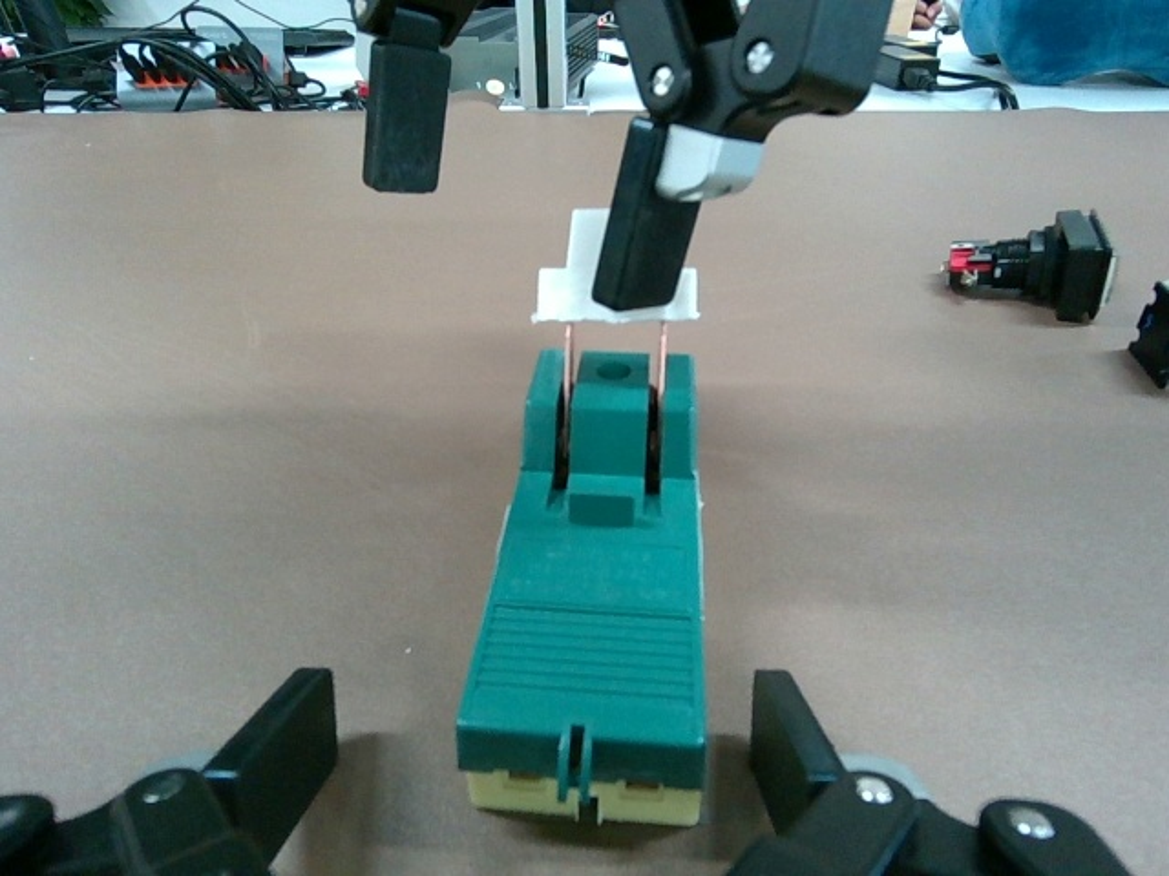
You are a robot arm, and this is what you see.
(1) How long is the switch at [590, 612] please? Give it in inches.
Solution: The estimate for the length of the switch at [590, 612] is 4.3 in.
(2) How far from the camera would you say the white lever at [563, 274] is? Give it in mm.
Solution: The distance from the camera to the white lever at [563, 274] is 181 mm.
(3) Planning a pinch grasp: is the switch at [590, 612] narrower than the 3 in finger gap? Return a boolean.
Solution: true
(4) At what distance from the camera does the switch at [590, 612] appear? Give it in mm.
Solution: The switch at [590, 612] is at a depth of 138 mm.
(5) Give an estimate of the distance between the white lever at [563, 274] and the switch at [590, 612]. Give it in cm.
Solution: Going straight from the white lever at [563, 274] to the switch at [590, 612] covers 8.8 cm.
